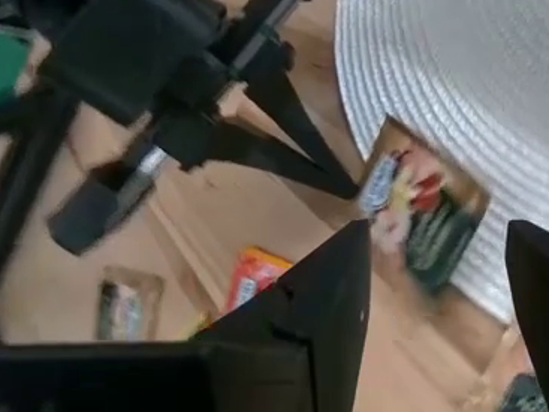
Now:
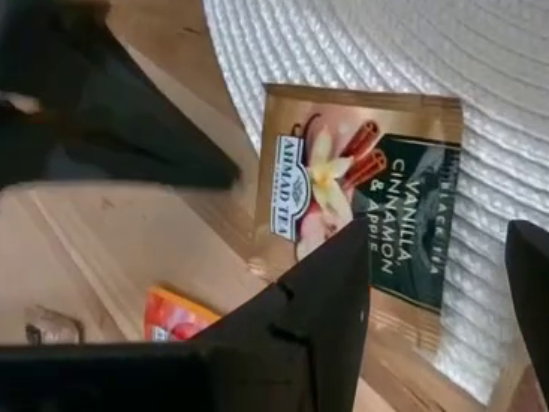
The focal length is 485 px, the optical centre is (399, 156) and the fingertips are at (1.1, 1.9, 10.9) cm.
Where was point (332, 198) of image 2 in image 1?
[401, 208]
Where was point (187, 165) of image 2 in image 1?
[327, 171]
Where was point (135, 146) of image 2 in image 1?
[296, 150]
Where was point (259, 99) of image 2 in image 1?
[369, 120]
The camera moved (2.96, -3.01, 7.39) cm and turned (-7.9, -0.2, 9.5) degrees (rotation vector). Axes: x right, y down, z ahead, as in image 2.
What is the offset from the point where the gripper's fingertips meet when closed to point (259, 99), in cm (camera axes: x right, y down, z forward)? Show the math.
Same point in image 1: (369, 120)
Lens distortion: small
Without the rotation = (369, 120) rotated by (7.9, 0.2, -9.5) degrees = (359, 57)
Shift in x = 359 − 259 = 100 px
Pixels from centre = 359 − 399 = -40 px
Depth = (focal length × move right − pixels from centre × move ahead) ÷ shift = (485 × 2.96 − (-40) × 7.39) ÷ 100 = (1435.6 − (-295.6)) ÷ 100 = 1731.2 ÷ 100 = 17.3 cm
Right of the camera = (x − centre x) × depth ÷ focal length = (259 − 399) × 17.3 ÷ 485 = -5.0 cm
Down from the camera = (y − centre y) × depth ÷ focal length = (99 − 156) × 17.3 ÷ 485 = -2.0 cm
From the fingertips = (right, down, depth) − fingertips = (-5.0, -2.0, 17.3) − (1.1, 1.9, 10.9) = (-6.1, -3.9, 6.4) cm
Is that point where the fingertips would close? no
